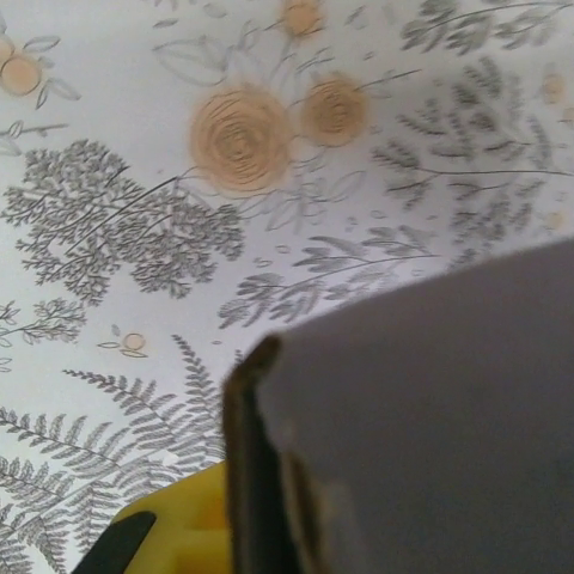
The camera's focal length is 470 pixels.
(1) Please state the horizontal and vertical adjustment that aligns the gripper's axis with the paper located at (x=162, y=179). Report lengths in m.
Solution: 0.057 m to the left, then 0.031 m up
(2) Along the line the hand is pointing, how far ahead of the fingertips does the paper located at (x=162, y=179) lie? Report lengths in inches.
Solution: 4.3 in
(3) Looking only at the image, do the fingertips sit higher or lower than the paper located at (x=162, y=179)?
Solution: lower
